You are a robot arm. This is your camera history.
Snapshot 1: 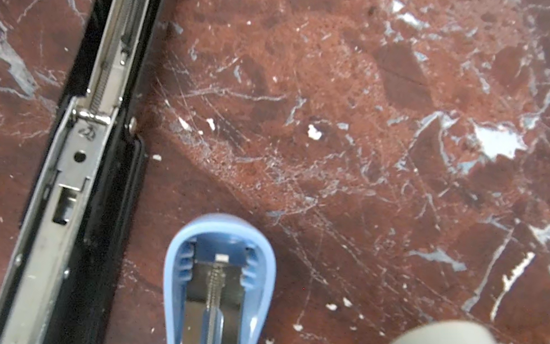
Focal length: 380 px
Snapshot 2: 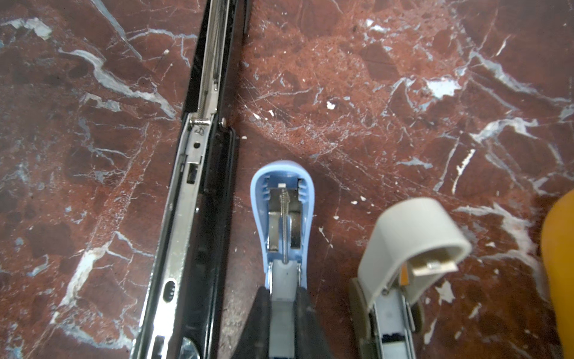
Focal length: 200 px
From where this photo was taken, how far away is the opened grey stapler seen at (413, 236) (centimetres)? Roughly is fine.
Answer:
6 cm
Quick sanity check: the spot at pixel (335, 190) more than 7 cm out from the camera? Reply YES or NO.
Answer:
YES
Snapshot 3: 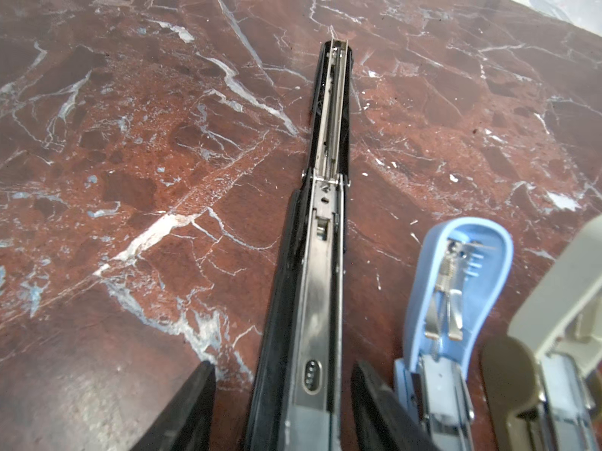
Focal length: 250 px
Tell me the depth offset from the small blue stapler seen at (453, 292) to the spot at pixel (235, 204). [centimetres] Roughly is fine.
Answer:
4 cm
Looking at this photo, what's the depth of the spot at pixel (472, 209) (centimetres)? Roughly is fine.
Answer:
18 cm
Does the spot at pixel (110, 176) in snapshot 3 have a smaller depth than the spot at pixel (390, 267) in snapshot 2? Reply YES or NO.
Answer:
NO
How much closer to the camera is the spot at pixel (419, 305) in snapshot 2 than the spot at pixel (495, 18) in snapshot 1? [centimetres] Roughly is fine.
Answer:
12 cm
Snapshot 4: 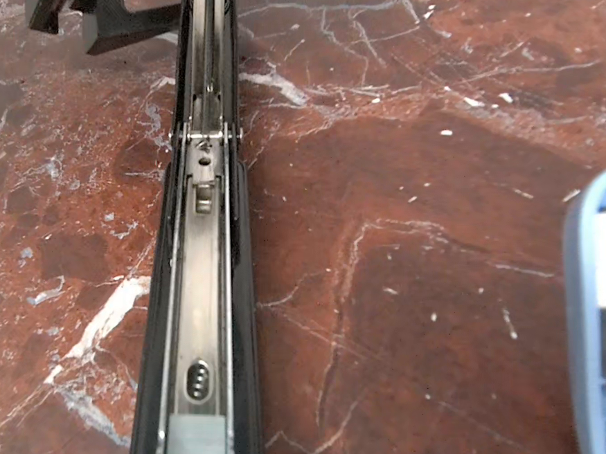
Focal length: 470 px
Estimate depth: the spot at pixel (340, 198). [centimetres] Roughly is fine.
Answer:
18 cm
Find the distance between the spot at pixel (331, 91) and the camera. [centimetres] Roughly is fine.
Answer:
21 cm
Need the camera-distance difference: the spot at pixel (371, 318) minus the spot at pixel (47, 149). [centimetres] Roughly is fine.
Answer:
-6 cm
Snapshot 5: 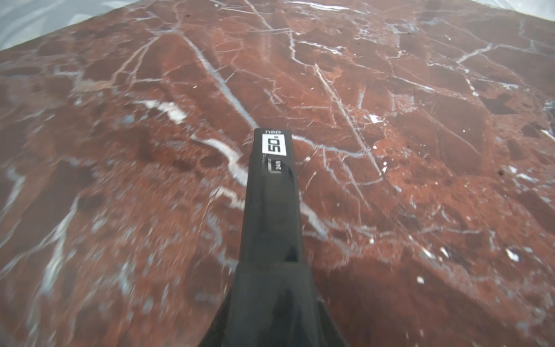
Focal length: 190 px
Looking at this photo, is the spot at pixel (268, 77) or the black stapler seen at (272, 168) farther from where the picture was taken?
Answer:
The spot at pixel (268, 77)
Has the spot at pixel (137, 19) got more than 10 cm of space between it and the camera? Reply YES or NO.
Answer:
YES
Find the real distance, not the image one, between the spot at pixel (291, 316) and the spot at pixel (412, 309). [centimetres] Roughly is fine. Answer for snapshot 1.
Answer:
5 cm
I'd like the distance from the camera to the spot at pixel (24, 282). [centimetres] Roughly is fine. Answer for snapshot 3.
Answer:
11 cm
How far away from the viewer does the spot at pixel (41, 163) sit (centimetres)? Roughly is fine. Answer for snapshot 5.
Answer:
15 cm
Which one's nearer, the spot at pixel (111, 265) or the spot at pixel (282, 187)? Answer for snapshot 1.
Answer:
The spot at pixel (111, 265)
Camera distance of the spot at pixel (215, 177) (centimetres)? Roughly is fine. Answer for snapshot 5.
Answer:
14 cm
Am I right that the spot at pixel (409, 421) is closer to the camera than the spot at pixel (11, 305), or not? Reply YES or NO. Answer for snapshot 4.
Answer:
YES
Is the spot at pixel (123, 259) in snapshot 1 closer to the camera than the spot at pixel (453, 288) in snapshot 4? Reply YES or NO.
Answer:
YES
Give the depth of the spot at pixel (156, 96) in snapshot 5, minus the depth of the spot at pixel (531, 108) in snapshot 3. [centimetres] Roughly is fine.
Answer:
-7 cm
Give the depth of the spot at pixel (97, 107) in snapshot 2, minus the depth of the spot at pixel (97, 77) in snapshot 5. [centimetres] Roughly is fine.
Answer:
-4 cm
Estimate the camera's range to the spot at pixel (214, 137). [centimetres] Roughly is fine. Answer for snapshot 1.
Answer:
15 cm
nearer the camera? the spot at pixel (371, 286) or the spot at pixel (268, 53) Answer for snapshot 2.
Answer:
The spot at pixel (371, 286)
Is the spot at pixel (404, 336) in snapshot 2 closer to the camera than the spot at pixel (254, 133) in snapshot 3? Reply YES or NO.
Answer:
YES
